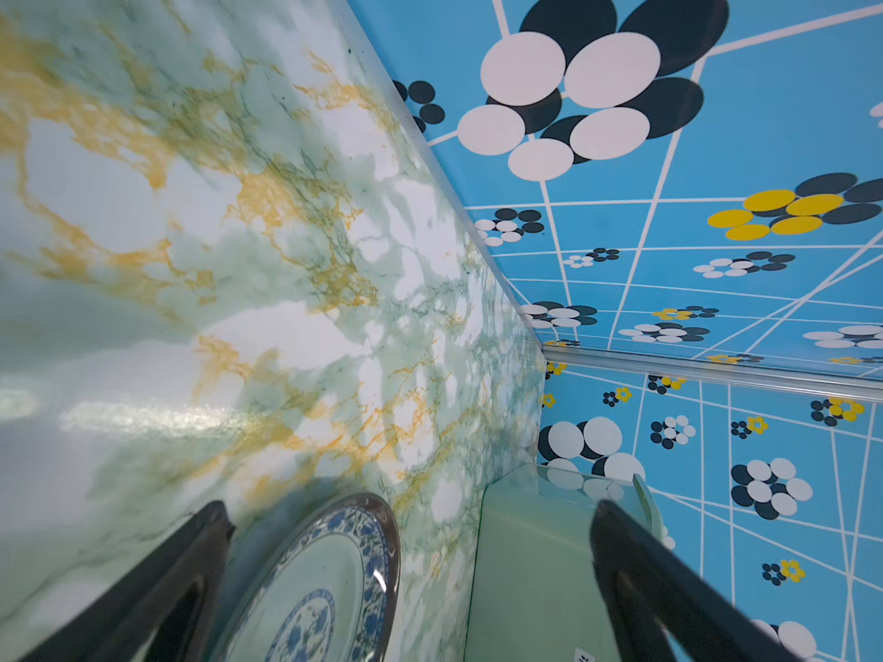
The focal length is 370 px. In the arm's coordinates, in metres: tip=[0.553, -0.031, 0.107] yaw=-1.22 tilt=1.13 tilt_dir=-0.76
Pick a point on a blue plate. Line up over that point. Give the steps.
Blue plate: at (331, 585)
Where the gripper would land: (186, 449)
Gap right in the image ≈ 0.080 m
Gap up in the image ≈ -0.104 m
Image right, in the arm's axes = (cos(yaw), sin(yaw)) = (cos(-1.22), sin(-1.22)) = (0.344, -0.939)
Image up, in the arm's axes = (-sin(yaw), cos(yaw)) = (0.939, 0.344)
Move = gap right × image right + gap up × image up = 0.080 × (0.344, -0.939) + (-0.104) × (0.939, 0.344) = (-0.070, -0.111) m
Goal = tip + move = (0.553, -0.031) + (-0.070, -0.111) = (0.483, -0.142) m
Distance to move = √((-0.070)² + (-0.111)²) = 0.131 m
Already lined up (within 0.02 m)? 0.131 ≥ 0.02, so no
